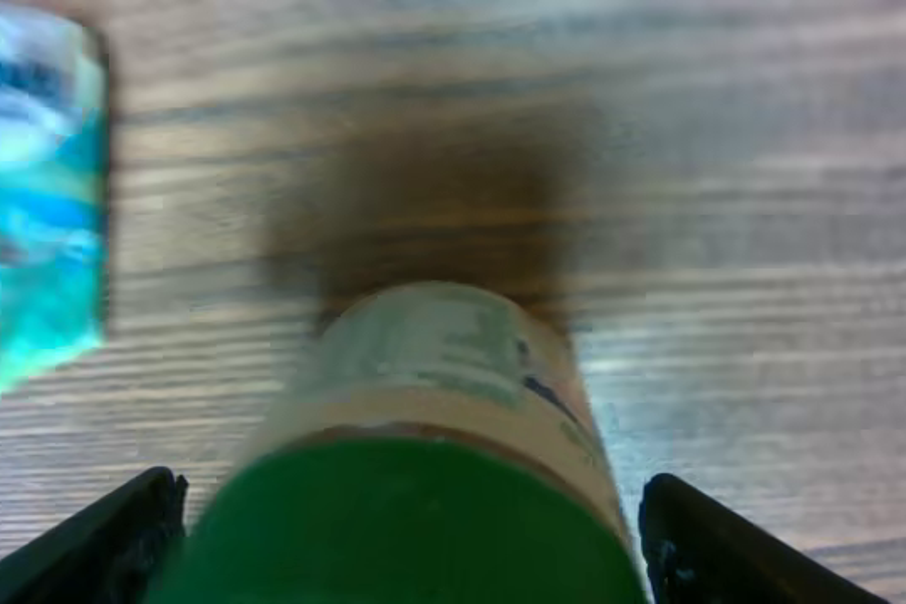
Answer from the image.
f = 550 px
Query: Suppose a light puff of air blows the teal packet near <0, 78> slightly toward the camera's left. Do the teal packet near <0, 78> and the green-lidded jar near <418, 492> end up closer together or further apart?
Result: further apart
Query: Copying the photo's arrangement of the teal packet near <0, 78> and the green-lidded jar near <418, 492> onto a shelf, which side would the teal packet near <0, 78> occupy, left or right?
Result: left
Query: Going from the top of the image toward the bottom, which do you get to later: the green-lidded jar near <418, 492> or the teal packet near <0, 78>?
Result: the green-lidded jar
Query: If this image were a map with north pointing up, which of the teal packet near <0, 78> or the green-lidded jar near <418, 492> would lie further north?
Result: the teal packet
